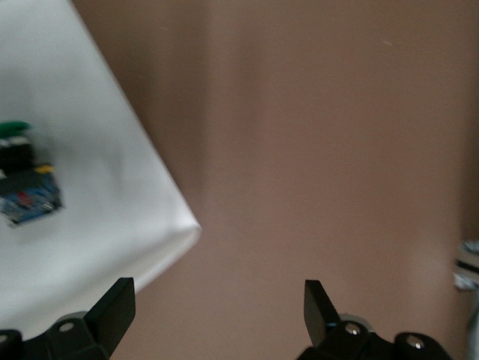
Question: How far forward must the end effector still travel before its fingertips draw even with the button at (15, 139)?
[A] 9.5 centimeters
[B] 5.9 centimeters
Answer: A

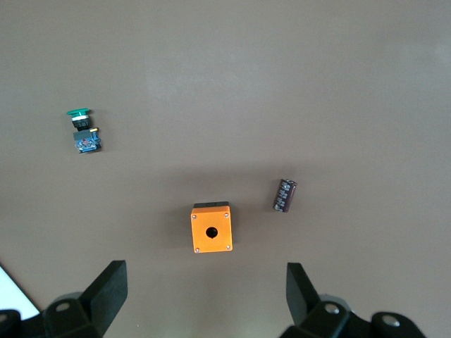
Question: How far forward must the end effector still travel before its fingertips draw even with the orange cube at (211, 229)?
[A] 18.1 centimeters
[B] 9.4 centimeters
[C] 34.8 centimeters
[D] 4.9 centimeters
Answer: C

